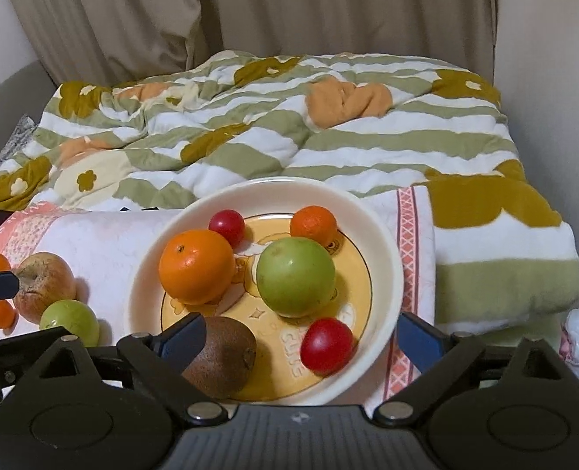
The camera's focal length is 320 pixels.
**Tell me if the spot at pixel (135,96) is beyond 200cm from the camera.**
No.

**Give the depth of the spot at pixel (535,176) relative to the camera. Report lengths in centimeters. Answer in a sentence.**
The range from the camera to the spot at pixel (535,176) is 71.6cm.

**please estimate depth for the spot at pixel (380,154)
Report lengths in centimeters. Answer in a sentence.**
In camera coordinates, the spot at pixel (380,154) has a depth of 62.8cm.

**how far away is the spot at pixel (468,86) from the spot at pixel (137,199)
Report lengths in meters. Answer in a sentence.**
In the real scene, the spot at pixel (137,199) and the spot at pixel (468,86) are separated by 0.911m, point to point.

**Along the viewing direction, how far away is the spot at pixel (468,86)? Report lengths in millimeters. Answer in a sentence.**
The spot at pixel (468,86) sits 753mm from the camera.

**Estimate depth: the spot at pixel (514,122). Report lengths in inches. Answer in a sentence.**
The estimated depth of the spot at pixel (514,122) from the camera is 32.3in.

